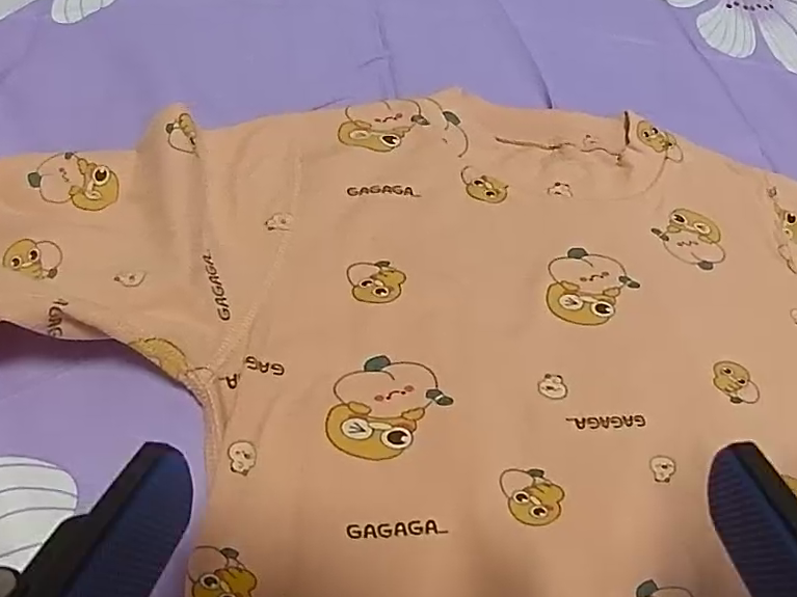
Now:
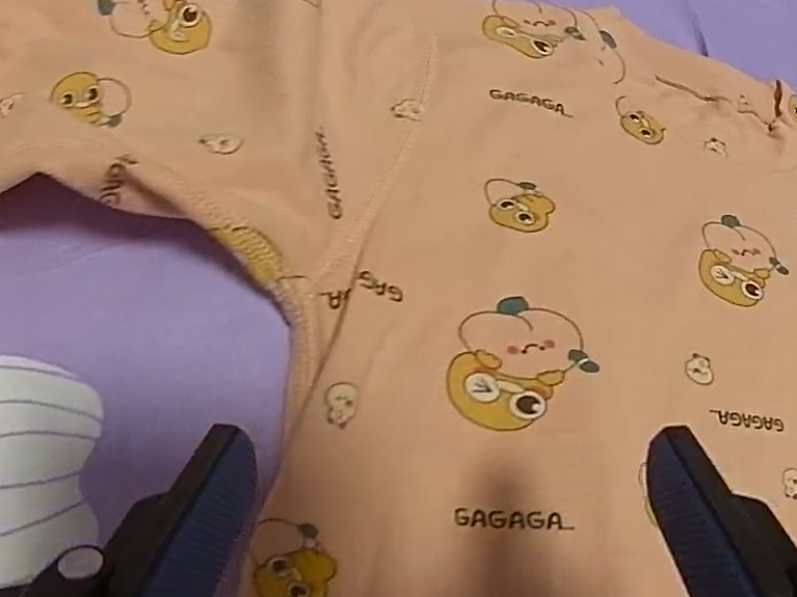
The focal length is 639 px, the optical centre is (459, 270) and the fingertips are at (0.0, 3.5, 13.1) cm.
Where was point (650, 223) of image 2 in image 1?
[497, 272]
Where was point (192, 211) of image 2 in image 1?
[114, 332]
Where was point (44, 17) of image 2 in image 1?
out of view
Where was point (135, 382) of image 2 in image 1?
[97, 463]
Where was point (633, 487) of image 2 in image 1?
[496, 492]
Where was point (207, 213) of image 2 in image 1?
[125, 332]
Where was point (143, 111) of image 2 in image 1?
[72, 262]
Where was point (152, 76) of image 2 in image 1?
[77, 232]
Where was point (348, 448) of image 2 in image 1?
[252, 488]
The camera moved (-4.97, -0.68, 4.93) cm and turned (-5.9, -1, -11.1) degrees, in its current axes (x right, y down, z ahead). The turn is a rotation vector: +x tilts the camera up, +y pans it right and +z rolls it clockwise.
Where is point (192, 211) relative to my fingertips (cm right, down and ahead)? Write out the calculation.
In image 1: (114, 332)
Lens distortion: too large to triangulate
Depth by eye ≈ 15.5 cm
Right of the camera ≈ -6.9 cm
Down from the camera ≈ -1.5 cm
From the fingertips = (right, down, depth) - fingertips = (-6.9, -1.5, 15.5) - (0.0, 3.5, 13.1) = (-6.9, -5.0, 2.4) cm
Between the fingers? no
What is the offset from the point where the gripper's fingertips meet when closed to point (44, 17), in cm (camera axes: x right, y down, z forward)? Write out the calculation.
In image 1: out of view, so can't triangulate
Depth by eye ≈ 19.1 cm
Right of the camera ≈ -15.8 cm
Down from the camera ≈ -9.6 cm
From the fingertips = (right, down, depth) - fingertips = (-15.8, -9.6, 19.1) - (0.0, 3.5, 13.1) = (-15.8, -13.1, 6.0) cm
Between the fingers? no
